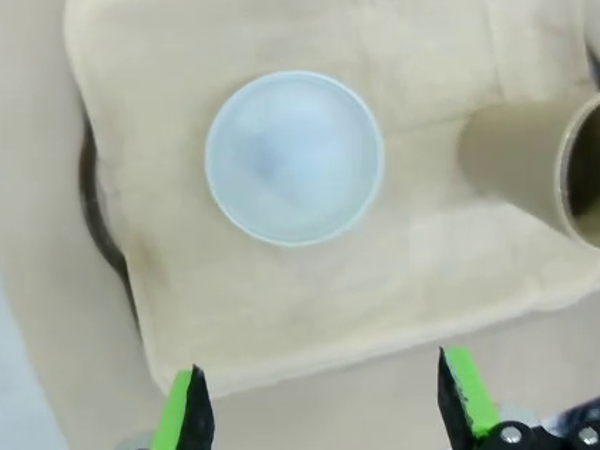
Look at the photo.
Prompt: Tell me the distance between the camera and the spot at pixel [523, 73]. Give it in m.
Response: That's 0.406 m.

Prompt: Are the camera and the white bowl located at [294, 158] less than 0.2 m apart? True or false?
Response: false

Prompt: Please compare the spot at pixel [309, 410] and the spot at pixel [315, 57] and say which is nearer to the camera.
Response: I'd say the spot at pixel [315, 57].

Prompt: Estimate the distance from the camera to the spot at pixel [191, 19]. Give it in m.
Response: The depth is 0.352 m.

